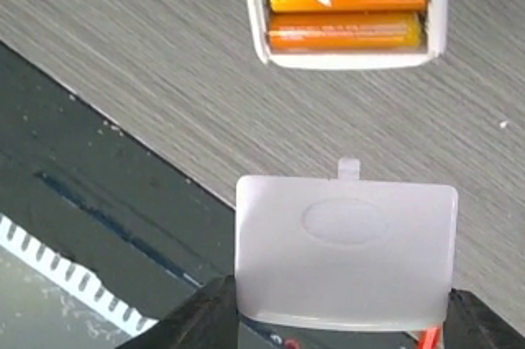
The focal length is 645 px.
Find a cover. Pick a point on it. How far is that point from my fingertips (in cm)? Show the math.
Where the fingertips would meet: pixel (341, 293), depth ≈ 14.9 cm
Cover: pixel (345, 254), depth ≈ 14.0 cm
Ahead = object depth - fingertip depth = 14.0 - 14.9 = -0.9 cm
Right of the fingertips ≈ 0.1 cm
Down from the fingertips ≈ -0.9 cm
Distance = sqrt(ahead^2 + right^2 + down^2) = sqrt((-0.9)^2 + 0.1^2 + (-0.9)^2) = 1.3 cm
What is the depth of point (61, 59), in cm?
34.0
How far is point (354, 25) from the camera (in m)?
0.170
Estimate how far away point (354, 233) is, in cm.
14.0
